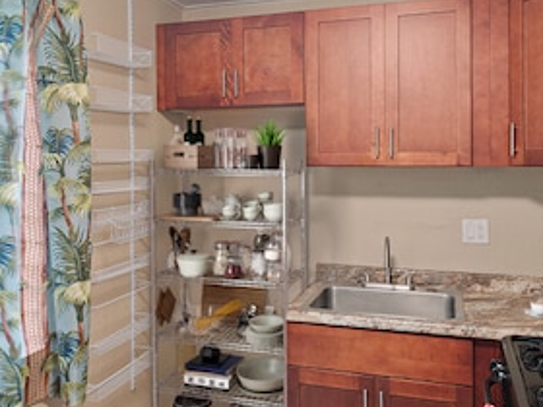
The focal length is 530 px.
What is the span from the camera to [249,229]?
2926 mm

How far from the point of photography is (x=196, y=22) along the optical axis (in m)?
2.76

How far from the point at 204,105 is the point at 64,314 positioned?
124 centimetres

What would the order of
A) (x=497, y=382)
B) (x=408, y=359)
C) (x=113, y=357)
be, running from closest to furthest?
(x=497, y=382)
(x=408, y=359)
(x=113, y=357)

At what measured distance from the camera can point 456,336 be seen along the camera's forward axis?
2078mm

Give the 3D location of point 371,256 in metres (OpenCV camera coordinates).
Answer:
(0.54, 0.28, 2.84)

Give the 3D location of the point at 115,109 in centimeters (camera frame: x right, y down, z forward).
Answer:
(-70, -44, 246)

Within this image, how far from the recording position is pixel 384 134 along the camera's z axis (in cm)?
245

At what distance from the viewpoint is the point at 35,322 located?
6.46 ft

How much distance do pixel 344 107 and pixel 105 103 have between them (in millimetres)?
1087

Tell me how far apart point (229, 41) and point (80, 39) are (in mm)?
802

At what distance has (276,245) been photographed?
2788mm

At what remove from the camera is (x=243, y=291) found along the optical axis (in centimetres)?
306

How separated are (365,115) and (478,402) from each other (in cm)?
131

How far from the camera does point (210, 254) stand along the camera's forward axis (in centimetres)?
304

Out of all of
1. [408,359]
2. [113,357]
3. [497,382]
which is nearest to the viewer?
[497,382]

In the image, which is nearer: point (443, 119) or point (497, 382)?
point (497, 382)

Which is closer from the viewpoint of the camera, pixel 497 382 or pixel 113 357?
pixel 497 382

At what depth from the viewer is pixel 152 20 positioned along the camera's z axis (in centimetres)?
281

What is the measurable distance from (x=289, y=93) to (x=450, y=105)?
0.77 m

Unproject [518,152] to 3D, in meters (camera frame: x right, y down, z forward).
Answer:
(1.08, -0.23, 2.24)

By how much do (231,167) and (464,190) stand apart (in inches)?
47.2

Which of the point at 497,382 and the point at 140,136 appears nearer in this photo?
the point at 497,382
